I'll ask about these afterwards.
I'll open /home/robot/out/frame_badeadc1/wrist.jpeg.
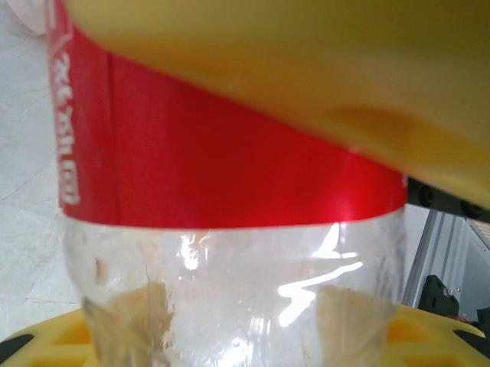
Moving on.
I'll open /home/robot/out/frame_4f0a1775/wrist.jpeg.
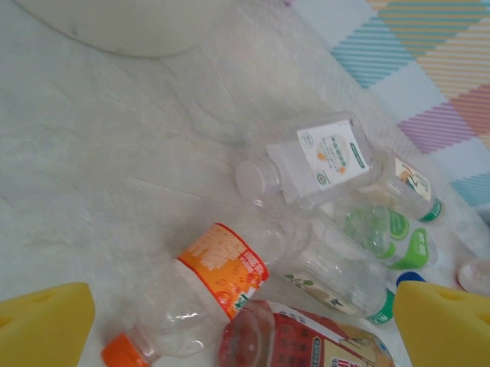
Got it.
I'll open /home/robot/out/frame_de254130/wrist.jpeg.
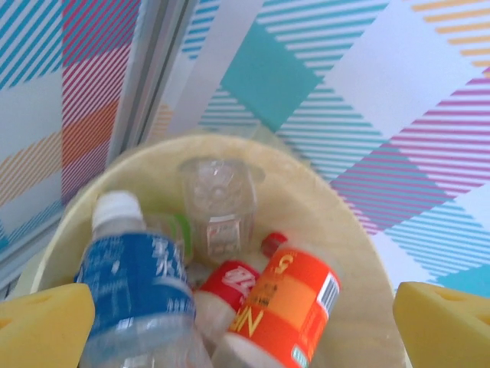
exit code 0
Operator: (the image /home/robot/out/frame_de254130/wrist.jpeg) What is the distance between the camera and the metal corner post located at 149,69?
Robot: I'd say 35.6 centimeters.
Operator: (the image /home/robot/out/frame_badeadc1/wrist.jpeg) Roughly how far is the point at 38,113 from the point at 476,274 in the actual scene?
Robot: That's roughly 72.4 centimeters.
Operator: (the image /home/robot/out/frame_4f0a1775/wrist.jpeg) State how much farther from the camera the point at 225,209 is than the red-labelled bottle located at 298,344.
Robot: The gap is 7.3 centimeters.
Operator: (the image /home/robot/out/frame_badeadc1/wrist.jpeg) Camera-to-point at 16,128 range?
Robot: That's 25.1 centimeters.
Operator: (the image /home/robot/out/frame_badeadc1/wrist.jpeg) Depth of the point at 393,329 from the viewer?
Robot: It's 7.1 centimeters away.
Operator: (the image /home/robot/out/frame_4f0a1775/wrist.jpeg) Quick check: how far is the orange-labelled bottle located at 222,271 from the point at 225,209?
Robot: The distance is about 8.3 centimeters.
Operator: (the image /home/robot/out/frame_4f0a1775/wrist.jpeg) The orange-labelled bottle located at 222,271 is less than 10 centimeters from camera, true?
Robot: no
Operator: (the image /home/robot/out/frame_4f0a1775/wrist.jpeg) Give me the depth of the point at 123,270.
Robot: It's roughly 21.4 centimeters from the lens.
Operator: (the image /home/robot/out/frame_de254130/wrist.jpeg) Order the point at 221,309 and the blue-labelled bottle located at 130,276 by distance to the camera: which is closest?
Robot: The nearer one is the blue-labelled bottle located at 130,276.
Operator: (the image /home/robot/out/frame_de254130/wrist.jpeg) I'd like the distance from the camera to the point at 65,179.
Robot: Around 42.0 centimeters.
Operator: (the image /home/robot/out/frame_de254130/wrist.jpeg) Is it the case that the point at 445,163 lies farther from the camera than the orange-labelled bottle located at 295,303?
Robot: yes
